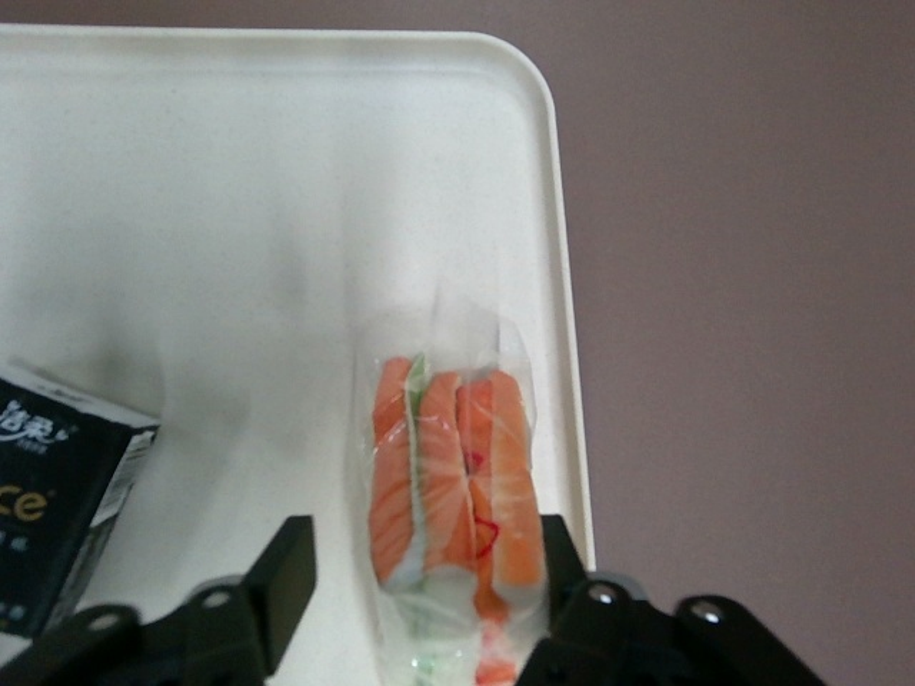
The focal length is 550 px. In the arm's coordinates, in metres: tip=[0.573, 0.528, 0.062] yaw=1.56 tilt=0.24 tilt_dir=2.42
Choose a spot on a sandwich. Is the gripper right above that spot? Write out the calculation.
Sandwich: pixel (451, 493)
Where the gripper would land: (429, 532)
Offset right in the picture ≈ 0.006 m
Offset up in the picture ≈ 0.011 m
Picture right, in the arm's axes = (cos(yaw), sin(yaw)) = (cos(1.56), sin(1.56)) = (0.011, 1.000)
Picture up, in the arm's axes = (-sin(yaw), cos(yaw)) = (-1.000, 0.011)
Move = offset right * picture right + offset up * picture up = 0.006 * (0.011, 1.000) + 0.011 * (-1.000, 0.011) = (-0.011, 0.006) m
Goal = tip + move = (0.573, 0.528) + (-0.011, 0.006) = (0.562, 0.534) m
Length of the move = sqrt((-0.011)^2 + 0.006^2) = 0.013 m
Lined up (within 0.02 m)? 0.013 < 0.02, so yes
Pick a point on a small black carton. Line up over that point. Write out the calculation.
Small black carton: pixel (57, 493)
Where the gripper would land: (429, 532)
Offset right in the picture ≈ -0.113 m
Offset up in the picture ≈ 0.009 m
Picture right, in the arm's axes = (cos(yaw), sin(yaw)) = (cos(1.56), sin(1.56)) = (0.011, 1.000)
Picture up, in the arm's axes = (-sin(yaw), cos(yaw)) = (-1.000, 0.011)
Move = offset right * picture right + offset up * picture up = -0.113 * (0.011, 1.000) + 0.009 * (-1.000, 0.011) = (-0.010, -0.113) m
Goal = tip + move = (0.573, 0.528) + (-0.010, -0.113) = (0.563, 0.415) m
Length of the move = sqrt((-0.010)^2 + (-0.113)^2) = 0.113 m
Lined up to begin with (within 0.02 m)? 0.113 >= 0.02, so no
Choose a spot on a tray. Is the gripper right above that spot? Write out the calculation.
Tray: pixel (551, 215)
Where the gripper would land: (429, 532)
Offset right in the picture ≈ 0.059 m
Offset up in the picture ≈ 0.110 m
Picture right, in the arm's axes = (cos(yaw), sin(yaw)) = (cos(1.56), sin(1.56)) = (0.011, 1.000)
Picture up, in the arm's axes = (-sin(yaw), cos(yaw)) = (-1.000, 0.011)
Move = offset right * picture right + offset up * picture up = 0.059 * (0.011, 1.000) + 0.110 * (-1.000, 0.011) = (-0.109, 0.060) m
Goal = tip + move = (0.573, 0.528) + (-0.109, 0.060) = (0.464, 0.588) m
Length of the move = sqrt((-0.109)^2 + 0.060^2) = 0.124 m
Lined up (within 0.02 m)? 0.124 >= 0.02, so no
